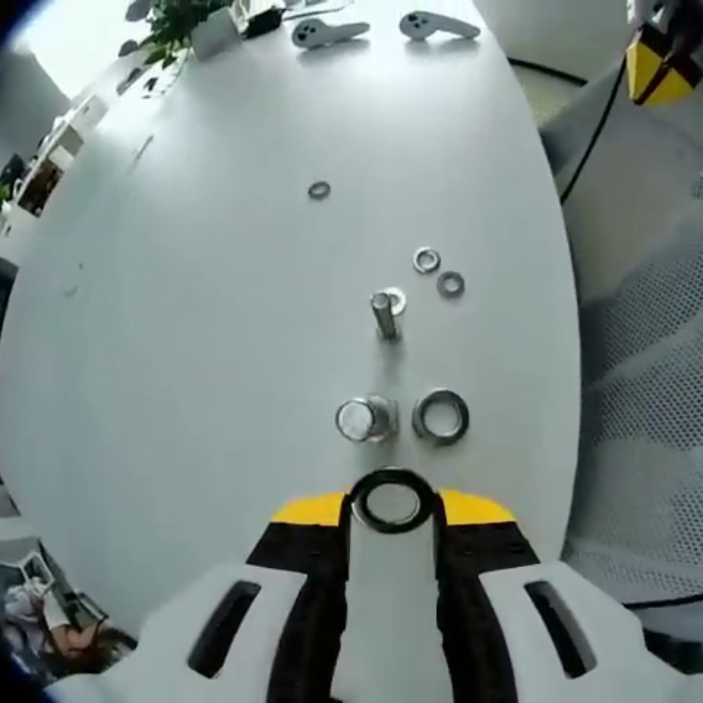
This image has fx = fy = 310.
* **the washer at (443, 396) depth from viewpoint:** 8 inches
